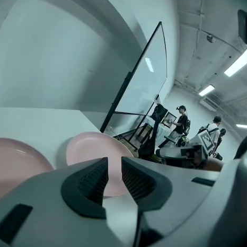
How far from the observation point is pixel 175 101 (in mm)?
4152

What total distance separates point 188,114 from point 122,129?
13.909ft

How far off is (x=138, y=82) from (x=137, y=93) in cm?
13.2

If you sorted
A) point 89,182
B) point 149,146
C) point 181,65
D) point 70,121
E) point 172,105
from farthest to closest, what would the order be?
point 172,105 → point 181,65 → point 149,146 → point 70,121 → point 89,182

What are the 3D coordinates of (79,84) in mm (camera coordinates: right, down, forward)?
(-353, -318, 553)

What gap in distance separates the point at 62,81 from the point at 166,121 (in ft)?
9.792

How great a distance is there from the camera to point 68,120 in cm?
34.3

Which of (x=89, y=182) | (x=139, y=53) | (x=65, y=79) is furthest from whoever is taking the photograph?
(x=139, y=53)

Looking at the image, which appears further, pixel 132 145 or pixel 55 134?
pixel 132 145

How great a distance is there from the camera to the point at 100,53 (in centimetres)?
50.8

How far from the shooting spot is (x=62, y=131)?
0.898 ft

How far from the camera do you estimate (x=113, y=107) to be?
58.4 cm

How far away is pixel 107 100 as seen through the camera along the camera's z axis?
943 millimetres

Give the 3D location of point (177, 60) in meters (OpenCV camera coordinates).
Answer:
(2.072, -2.284, 2.180)

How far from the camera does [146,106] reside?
1.304m

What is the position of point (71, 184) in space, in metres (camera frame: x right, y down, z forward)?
(-0.037, 0.046, 0.045)

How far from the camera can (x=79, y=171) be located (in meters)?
0.060

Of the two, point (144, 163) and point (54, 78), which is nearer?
point (144, 163)

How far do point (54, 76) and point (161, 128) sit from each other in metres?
2.173

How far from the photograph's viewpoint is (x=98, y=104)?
862 millimetres

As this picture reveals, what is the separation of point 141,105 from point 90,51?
0.854 meters

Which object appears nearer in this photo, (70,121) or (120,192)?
(120,192)

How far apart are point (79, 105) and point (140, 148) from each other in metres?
1.044
